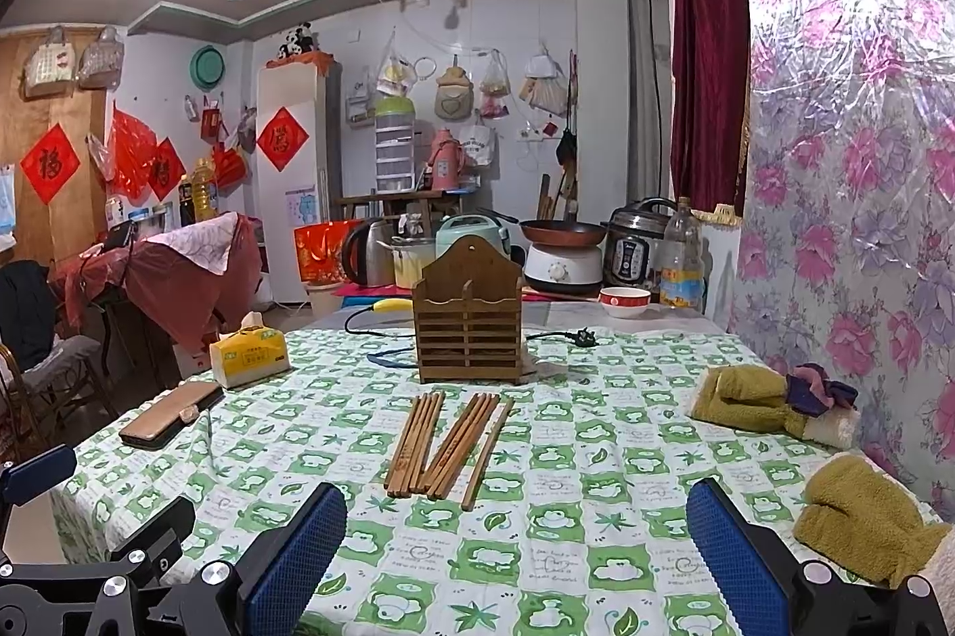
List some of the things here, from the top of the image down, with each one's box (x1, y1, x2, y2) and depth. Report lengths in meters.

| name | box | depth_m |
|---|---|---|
| plastic oil bottle | [191, 158, 219, 222] | 1.474 |
| plastic oil bottle | [658, 198, 704, 309] | 0.932 |
| electric pressure cooker | [602, 198, 677, 302] | 1.067 |
| red frying pan | [477, 208, 606, 248] | 1.057 |
| green rice cooker | [436, 214, 511, 259] | 1.186 |
| electric kettle | [341, 219, 395, 288] | 1.258 |
| wooden utensil holder | [413, 236, 523, 383] | 0.534 |
| white induction cooker | [525, 244, 602, 295] | 1.113 |
| red bowl | [599, 288, 650, 318] | 0.916 |
| yellow tissue pack | [210, 313, 290, 388] | 0.549 |
| wooden chopstick | [399, 392, 445, 497] | 0.509 |
| wooden chopstick | [416, 393, 488, 493] | 0.395 |
| wooden chopstick | [428, 394, 499, 499] | 0.349 |
| wooden chopstick | [389, 396, 430, 496] | 0.342 |

